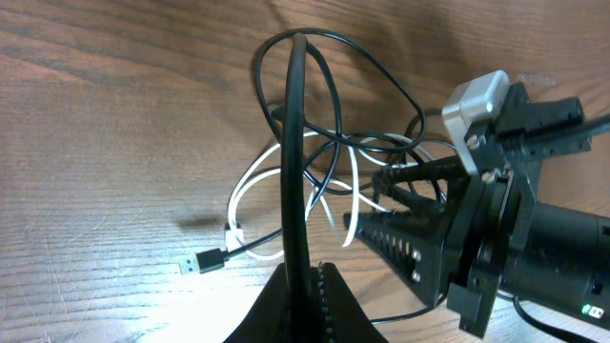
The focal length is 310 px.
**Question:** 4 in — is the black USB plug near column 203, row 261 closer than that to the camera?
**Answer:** no

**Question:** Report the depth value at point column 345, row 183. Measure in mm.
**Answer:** It's roughly 306 mm from the lens.

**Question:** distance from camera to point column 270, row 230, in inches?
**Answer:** Looks like 11.0 in.

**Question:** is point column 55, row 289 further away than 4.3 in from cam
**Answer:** yes

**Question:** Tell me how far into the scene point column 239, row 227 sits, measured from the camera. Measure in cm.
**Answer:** Point column 239, row 227 sits about 26.7 cm away.

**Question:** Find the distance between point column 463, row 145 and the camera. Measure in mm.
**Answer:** 149 mm.

